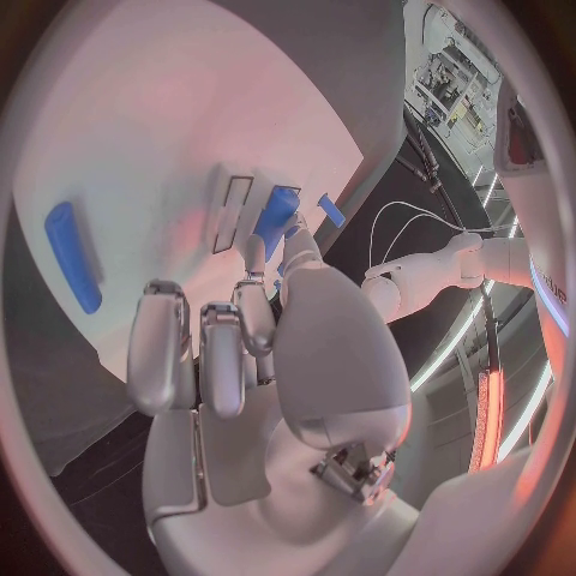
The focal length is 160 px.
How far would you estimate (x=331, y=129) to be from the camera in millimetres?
129

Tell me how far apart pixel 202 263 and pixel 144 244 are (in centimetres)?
5.9

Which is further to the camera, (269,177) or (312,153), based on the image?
(312,153)

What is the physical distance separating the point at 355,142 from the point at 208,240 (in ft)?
0.730

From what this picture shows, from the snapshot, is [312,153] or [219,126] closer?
[219,126]

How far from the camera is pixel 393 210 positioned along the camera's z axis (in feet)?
1.871

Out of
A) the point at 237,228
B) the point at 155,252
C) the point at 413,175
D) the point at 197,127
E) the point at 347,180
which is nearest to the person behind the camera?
the point at 197,127

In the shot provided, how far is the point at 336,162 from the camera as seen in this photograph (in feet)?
0.605

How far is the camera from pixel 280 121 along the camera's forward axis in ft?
0.290

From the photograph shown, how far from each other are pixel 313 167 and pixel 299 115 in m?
0.065

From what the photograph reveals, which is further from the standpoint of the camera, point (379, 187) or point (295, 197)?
point (379, 187)

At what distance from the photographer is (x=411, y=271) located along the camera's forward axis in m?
0.296

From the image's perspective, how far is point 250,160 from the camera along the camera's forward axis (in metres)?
0.097

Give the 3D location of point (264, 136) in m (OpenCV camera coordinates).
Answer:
(-0.012, -0.081, 0.090)

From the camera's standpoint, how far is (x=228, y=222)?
0.107 meters

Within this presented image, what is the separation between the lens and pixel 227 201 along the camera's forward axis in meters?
0.093

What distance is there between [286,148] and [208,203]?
0.229 ft

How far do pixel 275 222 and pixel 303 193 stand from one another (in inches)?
3.11

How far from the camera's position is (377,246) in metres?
0.655

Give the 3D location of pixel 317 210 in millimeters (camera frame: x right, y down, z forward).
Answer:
(58, -101, 250)

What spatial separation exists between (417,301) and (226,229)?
1.291ft

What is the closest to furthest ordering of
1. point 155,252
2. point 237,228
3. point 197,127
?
1. point 197,127
2. point 155,252
3. point 237,228

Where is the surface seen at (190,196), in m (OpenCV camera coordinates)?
(-0.055, -0.044, 0.082)
